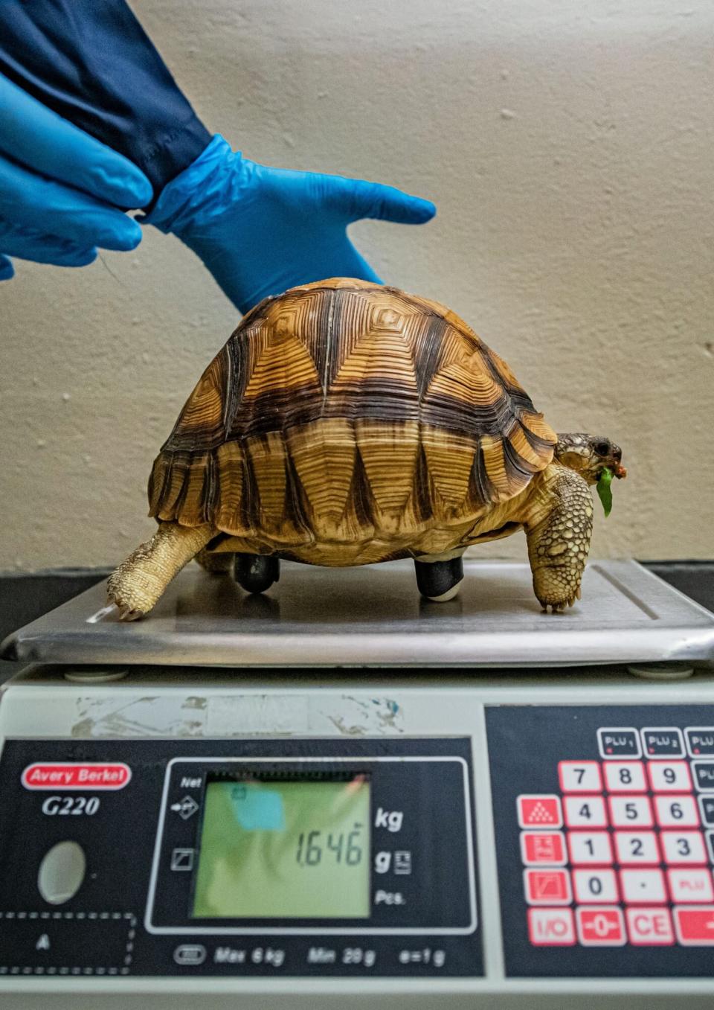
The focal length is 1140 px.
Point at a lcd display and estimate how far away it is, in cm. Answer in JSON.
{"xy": [285, 849], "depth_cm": 42.9}
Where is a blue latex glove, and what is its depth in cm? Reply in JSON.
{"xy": [273, 222], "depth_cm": 75.0}
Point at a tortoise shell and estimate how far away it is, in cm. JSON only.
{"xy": [349, 423], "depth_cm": 51.8}
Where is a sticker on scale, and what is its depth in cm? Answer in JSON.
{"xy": [76, 775], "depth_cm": 44.9}
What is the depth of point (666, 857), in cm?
42.0
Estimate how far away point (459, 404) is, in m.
0.531
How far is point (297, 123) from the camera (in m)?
0.816
